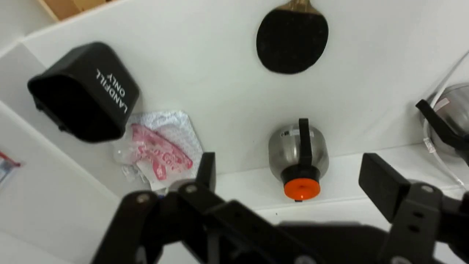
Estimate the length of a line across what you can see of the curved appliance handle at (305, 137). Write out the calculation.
True span ≈ 12.1 cm
Opposite edges: (305, 118), (305, 166)
Span in pixels = 166 - 118 = 48 px
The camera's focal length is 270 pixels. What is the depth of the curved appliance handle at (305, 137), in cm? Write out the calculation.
Distance from the camera = focal length * true span / span in pixels = 270 * 12.1 / 48 = 68.1 cm
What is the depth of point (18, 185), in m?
0.603
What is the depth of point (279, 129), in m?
0.784
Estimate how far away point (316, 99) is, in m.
0.716
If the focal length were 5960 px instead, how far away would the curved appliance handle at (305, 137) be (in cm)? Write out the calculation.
Distance from the camera = focal length * true span / span in pixels = 5960 * 12.1 / 48 = 1502.4 cm
